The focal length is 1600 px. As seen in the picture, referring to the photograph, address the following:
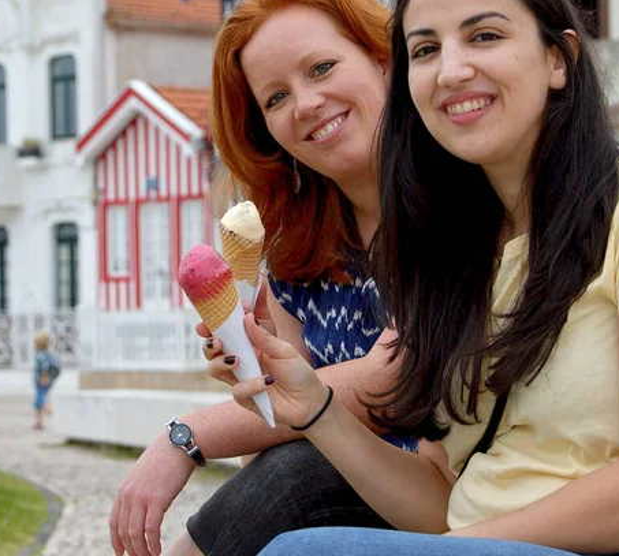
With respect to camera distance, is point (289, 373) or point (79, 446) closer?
point (289, 373)

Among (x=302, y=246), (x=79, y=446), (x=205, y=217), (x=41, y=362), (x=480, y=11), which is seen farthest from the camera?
(x=205, y=217)

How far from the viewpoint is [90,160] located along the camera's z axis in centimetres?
2830

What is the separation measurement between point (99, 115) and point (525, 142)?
27.0 m

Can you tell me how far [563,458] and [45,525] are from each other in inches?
251

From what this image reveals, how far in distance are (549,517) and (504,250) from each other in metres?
0.48

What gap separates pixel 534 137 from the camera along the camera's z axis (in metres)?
2.48

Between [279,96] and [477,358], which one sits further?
[279,96]

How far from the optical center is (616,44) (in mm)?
18937

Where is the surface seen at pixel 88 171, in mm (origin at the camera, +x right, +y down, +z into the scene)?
(-3984, -1918, 28771)

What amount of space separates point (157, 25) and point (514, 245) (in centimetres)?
2774

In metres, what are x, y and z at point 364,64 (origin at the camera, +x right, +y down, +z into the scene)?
(0.11, -0.43, 3.24)

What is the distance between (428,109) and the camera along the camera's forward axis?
253cm

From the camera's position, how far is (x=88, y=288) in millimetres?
28892

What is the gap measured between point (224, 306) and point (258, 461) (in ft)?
1.91

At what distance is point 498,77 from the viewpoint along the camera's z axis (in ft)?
7.96

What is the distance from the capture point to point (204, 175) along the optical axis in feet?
85.3

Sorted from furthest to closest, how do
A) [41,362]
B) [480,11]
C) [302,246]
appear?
[41,362]
[302,246]
[480,11]

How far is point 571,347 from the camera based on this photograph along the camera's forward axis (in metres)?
2.33

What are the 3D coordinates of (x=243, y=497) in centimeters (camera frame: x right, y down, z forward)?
(-12, 39, 285)

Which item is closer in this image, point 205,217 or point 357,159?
point 357,159

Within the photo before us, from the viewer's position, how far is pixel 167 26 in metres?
29.8

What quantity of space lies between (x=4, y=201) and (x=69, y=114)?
213 cm
